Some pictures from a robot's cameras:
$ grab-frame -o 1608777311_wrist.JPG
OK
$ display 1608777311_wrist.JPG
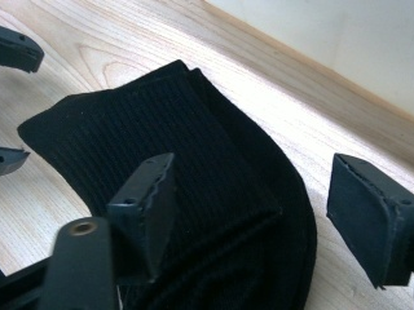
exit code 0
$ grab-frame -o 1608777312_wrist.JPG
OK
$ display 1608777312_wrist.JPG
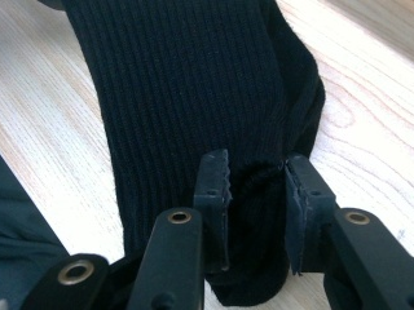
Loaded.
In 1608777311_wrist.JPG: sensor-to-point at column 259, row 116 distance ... 14.9 centimeters
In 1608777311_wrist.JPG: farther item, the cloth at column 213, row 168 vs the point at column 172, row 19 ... The point at column 172, row 19
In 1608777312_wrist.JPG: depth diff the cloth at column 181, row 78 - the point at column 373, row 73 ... -2.1 centimeters
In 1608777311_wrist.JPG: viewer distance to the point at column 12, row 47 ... 16.0 centimeters
